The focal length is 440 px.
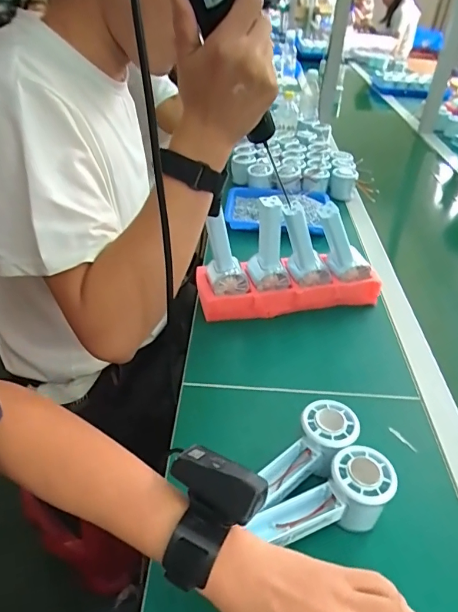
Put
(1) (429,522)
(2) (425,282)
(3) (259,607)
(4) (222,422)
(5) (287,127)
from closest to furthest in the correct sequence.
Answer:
(3) (259,607)
(1) (429,522)
(4) (222,422)
(5) (287,127)
(2) (425,282)

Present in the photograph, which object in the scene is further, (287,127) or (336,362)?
(287,127)

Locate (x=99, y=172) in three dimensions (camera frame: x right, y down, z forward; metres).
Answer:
(-0.145, -0.149, 0.499)

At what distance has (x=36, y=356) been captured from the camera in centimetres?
69.5

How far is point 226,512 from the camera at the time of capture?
31.9 centimetres

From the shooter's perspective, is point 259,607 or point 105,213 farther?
point 105,213

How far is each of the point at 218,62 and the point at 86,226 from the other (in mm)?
207

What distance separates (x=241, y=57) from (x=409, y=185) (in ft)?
4.704

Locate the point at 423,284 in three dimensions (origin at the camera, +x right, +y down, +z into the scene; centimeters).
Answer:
(91.0, -10.0, 208.0)

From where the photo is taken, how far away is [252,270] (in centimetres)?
70.3

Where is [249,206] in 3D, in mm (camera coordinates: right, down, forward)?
(45, -215, 963)

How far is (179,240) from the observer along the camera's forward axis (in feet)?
1.613

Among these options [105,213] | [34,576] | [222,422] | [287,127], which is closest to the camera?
[105,213]

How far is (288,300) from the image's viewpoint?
0.664 meters

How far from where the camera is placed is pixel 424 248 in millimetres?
2089

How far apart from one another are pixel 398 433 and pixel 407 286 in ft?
5.830

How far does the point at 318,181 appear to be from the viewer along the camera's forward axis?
1.009 meters

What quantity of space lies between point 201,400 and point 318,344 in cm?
20.8

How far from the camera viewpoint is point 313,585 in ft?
1.009

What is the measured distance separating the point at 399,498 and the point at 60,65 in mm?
593

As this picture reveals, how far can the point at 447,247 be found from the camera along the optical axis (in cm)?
204.3

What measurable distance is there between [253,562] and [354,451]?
15.4 centimetres

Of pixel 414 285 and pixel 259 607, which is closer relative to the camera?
pixel 259 607
